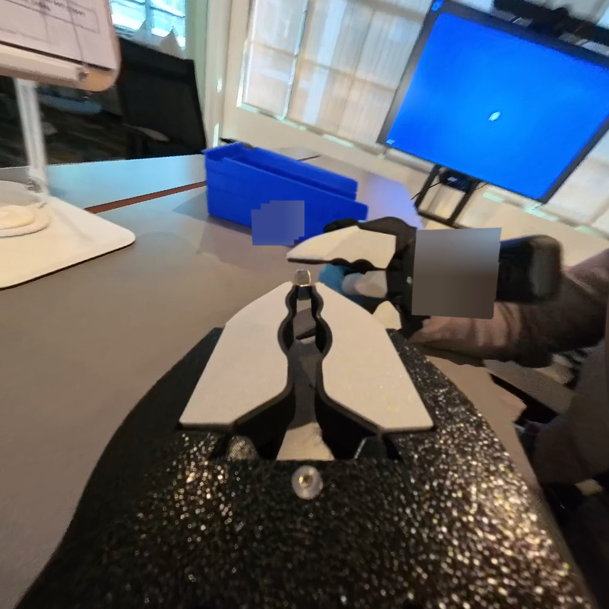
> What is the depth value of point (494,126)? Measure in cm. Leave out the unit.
216.6
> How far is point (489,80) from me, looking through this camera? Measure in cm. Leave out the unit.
202.9
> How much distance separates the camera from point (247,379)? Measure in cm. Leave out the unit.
7.5
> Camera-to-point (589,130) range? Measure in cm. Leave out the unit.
204.5
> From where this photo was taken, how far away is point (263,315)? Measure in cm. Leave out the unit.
10.2
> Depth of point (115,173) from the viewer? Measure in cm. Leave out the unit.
49.7
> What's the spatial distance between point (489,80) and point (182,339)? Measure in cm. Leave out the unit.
299.6
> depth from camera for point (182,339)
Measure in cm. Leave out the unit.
23.8
